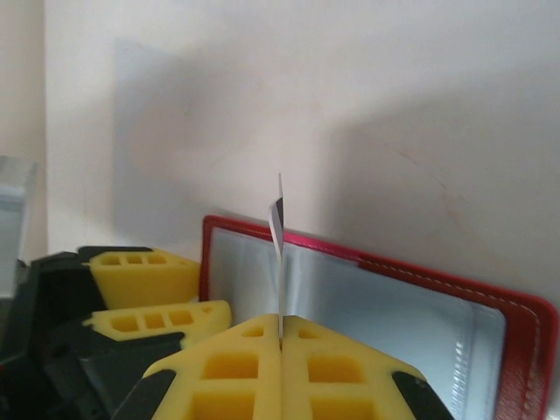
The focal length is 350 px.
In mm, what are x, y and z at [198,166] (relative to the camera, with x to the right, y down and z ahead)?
(-49, -26, 210)

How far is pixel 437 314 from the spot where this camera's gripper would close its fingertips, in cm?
5.2

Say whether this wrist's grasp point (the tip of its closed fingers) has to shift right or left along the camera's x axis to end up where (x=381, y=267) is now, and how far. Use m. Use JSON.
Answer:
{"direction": "right", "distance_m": 0.036}

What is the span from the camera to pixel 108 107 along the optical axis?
0.323 meters

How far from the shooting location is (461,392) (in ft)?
0.345

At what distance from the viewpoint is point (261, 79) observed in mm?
167

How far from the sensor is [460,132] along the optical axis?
0.103 metres

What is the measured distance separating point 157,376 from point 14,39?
0.652m

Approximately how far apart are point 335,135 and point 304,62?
3.7 cm

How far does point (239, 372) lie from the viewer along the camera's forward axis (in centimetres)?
7.2

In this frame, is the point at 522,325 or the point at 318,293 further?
the point at 318,293

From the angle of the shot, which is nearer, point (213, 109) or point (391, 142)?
point (391, 142)

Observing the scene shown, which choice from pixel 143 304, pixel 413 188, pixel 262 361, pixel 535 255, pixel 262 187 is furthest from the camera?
pixel 143 304

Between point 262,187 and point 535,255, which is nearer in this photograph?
point 535,255

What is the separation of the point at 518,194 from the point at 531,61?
35 millimetres

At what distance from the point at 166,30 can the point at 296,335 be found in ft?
0.765

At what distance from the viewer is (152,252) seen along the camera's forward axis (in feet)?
0.661

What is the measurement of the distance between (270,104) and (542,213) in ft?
0.378

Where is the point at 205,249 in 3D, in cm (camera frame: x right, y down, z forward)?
(-4.4, 2.4, 20.7)

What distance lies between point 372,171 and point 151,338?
0.107 m

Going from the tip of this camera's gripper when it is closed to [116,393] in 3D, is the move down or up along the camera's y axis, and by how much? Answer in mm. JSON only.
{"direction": "down", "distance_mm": 36}

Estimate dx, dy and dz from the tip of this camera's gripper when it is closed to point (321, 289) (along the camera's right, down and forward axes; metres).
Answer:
(0.017, 0.000, 0.050)

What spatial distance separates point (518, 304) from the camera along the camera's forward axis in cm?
9.3

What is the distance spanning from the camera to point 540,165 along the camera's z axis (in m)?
0.090

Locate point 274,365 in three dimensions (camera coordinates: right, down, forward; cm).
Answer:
(-0.1, 3.0, 6.6)

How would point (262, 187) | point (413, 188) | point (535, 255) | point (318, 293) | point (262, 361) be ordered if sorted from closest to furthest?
1. point (262, 361)
2. point (535, 255)
3. point (413, 188)
4. point (318, 293)
5. point (262, 187)

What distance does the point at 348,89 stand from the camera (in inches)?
5.18
